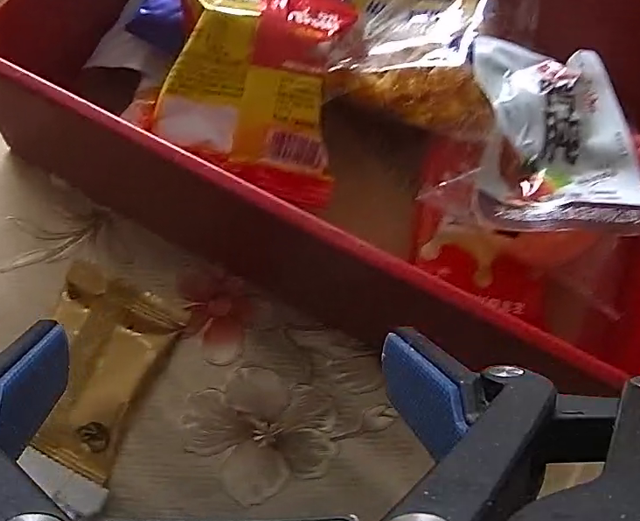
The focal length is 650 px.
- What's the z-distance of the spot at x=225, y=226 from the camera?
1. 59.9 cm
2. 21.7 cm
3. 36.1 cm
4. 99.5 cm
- 2
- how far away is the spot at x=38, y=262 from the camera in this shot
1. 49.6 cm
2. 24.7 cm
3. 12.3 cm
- 2
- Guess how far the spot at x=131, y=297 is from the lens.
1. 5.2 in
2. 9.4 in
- 2
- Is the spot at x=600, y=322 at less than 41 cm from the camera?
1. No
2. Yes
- 2
